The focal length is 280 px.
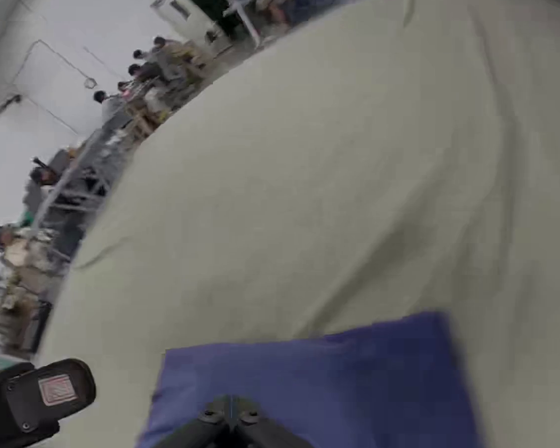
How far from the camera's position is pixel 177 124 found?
3.637 feet

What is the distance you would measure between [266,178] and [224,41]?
6812 mm

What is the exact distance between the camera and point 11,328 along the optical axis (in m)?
2.493

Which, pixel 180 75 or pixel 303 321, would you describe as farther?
pixel 180 75

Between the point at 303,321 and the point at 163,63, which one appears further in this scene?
the point at 163,63

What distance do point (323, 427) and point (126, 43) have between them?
309.69 inches

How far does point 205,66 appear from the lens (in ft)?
16.362

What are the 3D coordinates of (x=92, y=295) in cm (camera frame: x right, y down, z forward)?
(-48.8, 17.4, 60.8)

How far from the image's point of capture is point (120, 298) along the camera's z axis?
49.2 cm

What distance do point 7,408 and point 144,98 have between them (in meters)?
5.194

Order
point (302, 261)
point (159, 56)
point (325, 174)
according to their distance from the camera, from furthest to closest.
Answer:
1. point (159, 56)
2. point (325, 174)
3. point (302, 261)

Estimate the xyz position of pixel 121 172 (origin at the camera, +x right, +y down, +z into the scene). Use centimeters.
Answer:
(-82.7, -30.7, 134.1)

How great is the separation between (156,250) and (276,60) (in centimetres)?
74.0

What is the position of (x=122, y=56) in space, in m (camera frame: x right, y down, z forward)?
(-3.599, -4.411, 5.601)

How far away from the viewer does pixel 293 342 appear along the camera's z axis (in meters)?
0.232

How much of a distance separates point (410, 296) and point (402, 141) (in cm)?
19.5

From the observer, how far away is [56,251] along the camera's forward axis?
6.543 feet

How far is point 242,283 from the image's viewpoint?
12.64 inches

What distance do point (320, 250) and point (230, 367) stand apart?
0.484 feet

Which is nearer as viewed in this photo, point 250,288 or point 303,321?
point 303,321

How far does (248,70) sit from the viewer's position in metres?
0.991

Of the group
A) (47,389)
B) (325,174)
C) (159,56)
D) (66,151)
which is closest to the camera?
(47,389)

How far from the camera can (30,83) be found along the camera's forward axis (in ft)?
17.523
